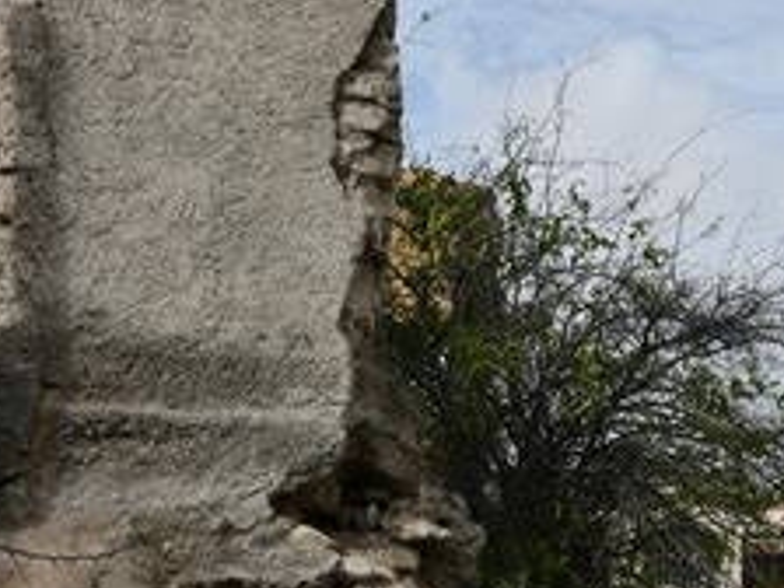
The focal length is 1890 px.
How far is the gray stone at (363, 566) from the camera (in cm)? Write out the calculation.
Edge pixels: (337, 570), (395, 572)
Actual size ~ 17.5 cm
Size in the image = sqrt((395 - 337)**2 + (572 - 570)**2) = 58 px
Distance = focal length * actual size / size in the image = 1890 * 17.5 / 58 = 570.3 cm
